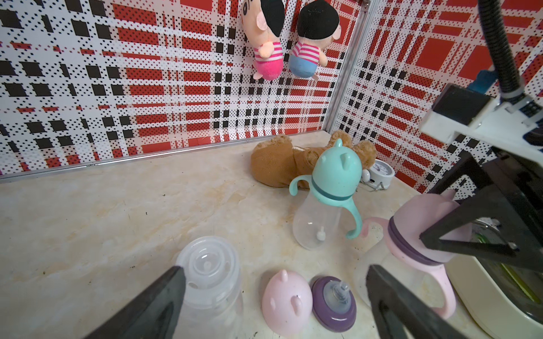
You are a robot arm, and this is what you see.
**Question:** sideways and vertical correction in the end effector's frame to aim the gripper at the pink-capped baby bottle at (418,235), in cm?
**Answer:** right by 16.2, down by 7.3

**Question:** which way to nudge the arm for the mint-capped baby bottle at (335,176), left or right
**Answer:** right

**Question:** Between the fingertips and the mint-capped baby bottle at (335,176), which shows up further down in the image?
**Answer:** the fingertips

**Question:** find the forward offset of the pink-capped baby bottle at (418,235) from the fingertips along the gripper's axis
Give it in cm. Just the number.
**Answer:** 9.7

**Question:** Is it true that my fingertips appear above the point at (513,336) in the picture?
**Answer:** yes

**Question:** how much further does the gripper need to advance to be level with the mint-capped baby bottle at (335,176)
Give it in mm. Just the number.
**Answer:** 167

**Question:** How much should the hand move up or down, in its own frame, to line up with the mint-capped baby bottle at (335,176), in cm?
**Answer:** down by 4.1

